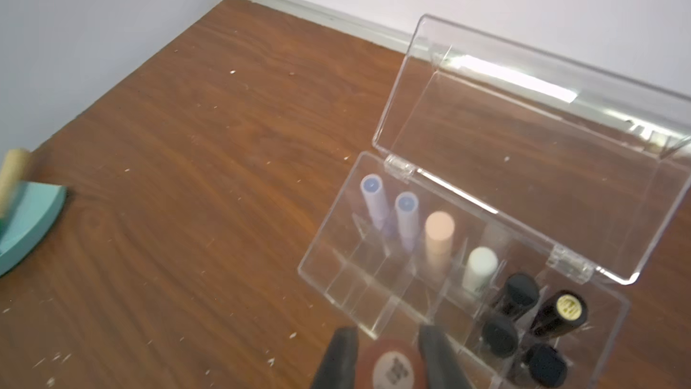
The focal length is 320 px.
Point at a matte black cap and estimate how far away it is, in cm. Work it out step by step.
Pixel: (544, 359)
Opposite edges: (532, 377), (561, 354)
Size in pixels = sqrt((561 - 532)**2 + (377 - 354)**2) = 37 px
True size ~ 2.1 cm
Distance = focal length * true size / size in pixels = 320 * 2.1 / 37 = 18.2 cm
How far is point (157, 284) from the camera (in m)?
0.319
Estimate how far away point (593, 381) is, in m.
0.228
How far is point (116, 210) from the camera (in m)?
0.376
